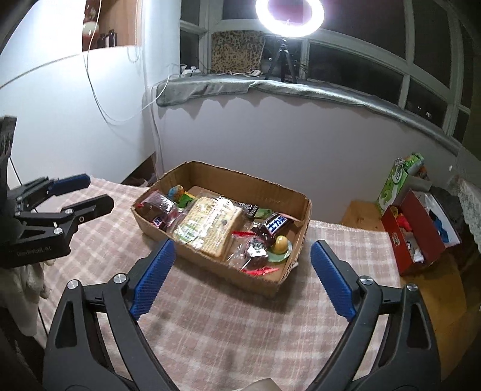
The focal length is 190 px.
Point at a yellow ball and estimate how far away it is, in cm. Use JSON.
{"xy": [279, 247], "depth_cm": 26.1}
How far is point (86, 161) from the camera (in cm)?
43.8
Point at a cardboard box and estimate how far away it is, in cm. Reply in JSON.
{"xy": [194, 175], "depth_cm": 38.8}
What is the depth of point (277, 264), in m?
0.257
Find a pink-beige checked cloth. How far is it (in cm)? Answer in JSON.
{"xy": [216, 336], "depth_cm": 17.6}
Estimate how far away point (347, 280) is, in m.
0.068
